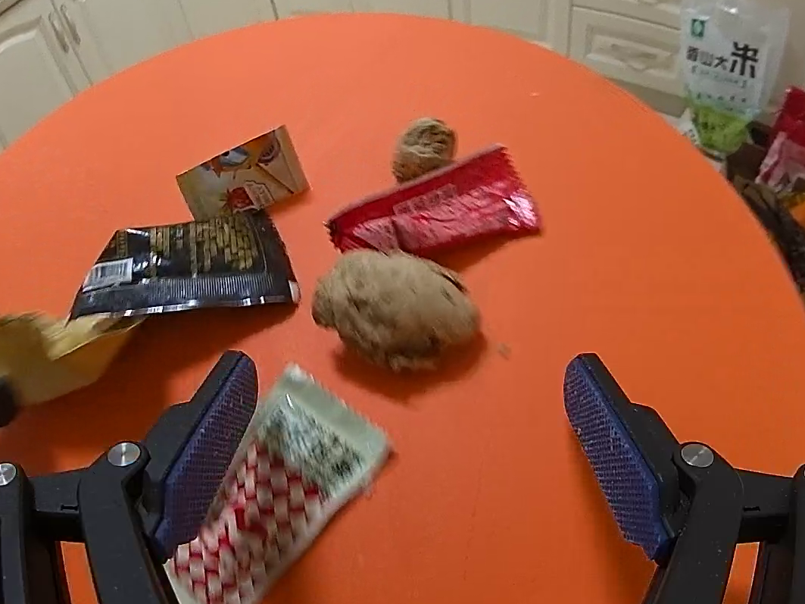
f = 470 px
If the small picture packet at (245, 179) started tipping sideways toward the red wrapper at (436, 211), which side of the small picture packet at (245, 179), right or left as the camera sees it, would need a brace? Right
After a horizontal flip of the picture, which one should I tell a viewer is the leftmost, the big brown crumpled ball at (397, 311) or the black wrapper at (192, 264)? The big brown crumpled ball
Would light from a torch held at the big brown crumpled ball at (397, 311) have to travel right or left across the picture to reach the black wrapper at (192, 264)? Left
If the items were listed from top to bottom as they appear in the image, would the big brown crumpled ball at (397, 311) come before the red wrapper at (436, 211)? No
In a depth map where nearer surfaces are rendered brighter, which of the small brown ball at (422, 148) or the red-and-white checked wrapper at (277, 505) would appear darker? The small brown ball
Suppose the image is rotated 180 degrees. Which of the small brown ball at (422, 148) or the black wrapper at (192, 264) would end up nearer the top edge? The black wrapper
